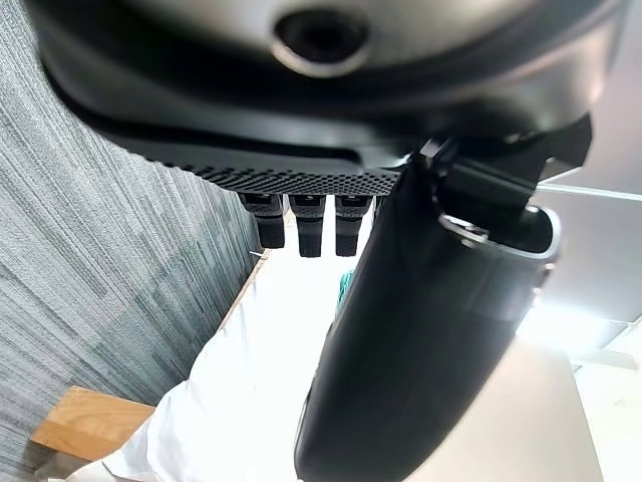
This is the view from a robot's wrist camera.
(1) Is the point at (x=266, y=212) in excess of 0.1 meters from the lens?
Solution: Yes.
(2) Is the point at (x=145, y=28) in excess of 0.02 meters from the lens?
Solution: Yes.
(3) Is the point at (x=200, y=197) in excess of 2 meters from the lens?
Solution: No.
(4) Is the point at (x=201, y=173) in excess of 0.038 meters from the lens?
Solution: Yes.
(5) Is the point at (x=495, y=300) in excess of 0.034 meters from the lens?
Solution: Yes.
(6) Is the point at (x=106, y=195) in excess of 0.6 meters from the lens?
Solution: Yes.
